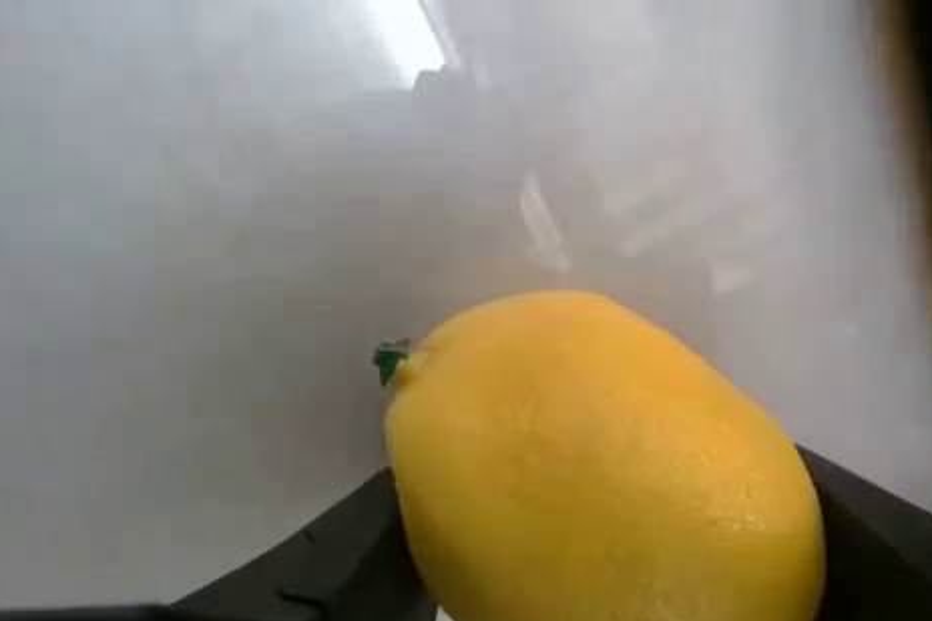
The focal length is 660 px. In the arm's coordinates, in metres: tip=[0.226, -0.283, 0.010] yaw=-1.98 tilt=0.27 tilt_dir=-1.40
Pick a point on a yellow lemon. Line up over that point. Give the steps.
Yellow lemon: at (599, 501)
Going straight down, the gripper lands at: (606, 477)
Error right in the image ≈ -0.012 m
Error up in the image ≈ 0.010 m (measured in the arm's xy plane; from this camera angle, the point appears below the landing spot)
Image right, in the arm's axes = (cos(yaw), sin(yaw)) = (cos(-1.98), sin(-1.98)) = (-0.398, -0.917)
Image up, in the arm's axes = (-sin(yaw), cos(yaw)) = (0.917, -0.398)
Move = error right * image right + error up * image up = -0.012 * (-0.398, -0.917) + 0.010 * (0.917, -0.398) = (0.014, 0.007) m
New position = tip + move = (0.226, -0.283) + (0.014, 0.007) = (0.240, -0.276) m
Distance to move = sqrt(0.014^2 + 0.007^2) = 0.016 m
Lined up before the move (within 0.02 m)? 0.016 < 0.02, so yes
